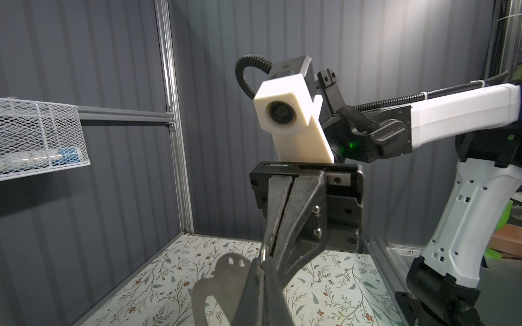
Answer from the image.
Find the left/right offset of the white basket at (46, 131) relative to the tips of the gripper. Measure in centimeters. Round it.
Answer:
left 35 centimeters
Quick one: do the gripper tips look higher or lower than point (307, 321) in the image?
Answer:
higher
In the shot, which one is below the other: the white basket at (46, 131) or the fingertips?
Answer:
the fingertips
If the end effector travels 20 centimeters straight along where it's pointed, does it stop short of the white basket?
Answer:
yes
